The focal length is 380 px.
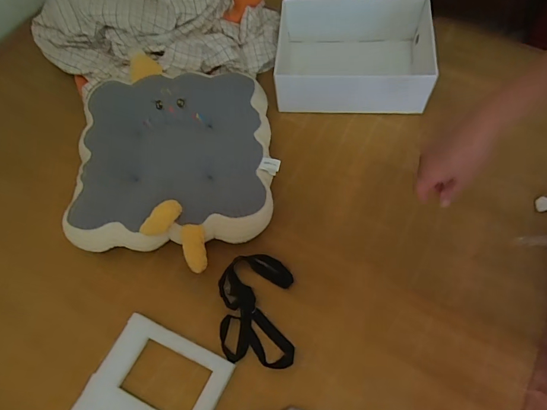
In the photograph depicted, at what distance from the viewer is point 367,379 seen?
2.070 ft

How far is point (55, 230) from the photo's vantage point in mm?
793

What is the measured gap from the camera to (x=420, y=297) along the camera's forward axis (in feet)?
2.309

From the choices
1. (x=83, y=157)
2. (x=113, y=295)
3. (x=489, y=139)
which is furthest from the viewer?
(x=83, y=157)

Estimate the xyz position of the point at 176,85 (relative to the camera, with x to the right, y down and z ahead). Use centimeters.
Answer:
(-21.9, -27.1, 84.9)

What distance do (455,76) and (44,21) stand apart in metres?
1.035

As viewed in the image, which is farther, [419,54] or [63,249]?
[419,54]

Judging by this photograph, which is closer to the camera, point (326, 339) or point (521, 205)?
point (326, 339)

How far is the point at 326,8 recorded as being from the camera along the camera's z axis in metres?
0.906

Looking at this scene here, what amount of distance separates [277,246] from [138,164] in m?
0.340

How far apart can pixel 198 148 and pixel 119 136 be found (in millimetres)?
175

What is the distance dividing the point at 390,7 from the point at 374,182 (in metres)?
0.429

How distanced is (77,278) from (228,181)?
35.3 centimetres

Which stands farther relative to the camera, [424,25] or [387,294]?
[424,25]

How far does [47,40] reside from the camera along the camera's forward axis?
93.7 centimetres

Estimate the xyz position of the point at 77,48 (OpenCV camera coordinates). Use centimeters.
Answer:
(-48.1, -38.4, 92.3)

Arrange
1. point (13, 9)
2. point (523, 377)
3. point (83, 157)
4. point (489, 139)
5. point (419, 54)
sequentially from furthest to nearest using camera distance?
point (13, 9), point (419, 54), point (83, 157), point (523, 377), point (489, 139)

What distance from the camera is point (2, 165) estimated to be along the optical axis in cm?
87.1

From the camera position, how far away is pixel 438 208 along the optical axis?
29.97 inches

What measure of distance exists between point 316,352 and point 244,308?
149 millimetres

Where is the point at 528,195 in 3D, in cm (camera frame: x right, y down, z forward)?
(50.6, -1.8, 74.6)

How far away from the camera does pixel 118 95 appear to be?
0.837 m

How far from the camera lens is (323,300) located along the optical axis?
0.697 meters
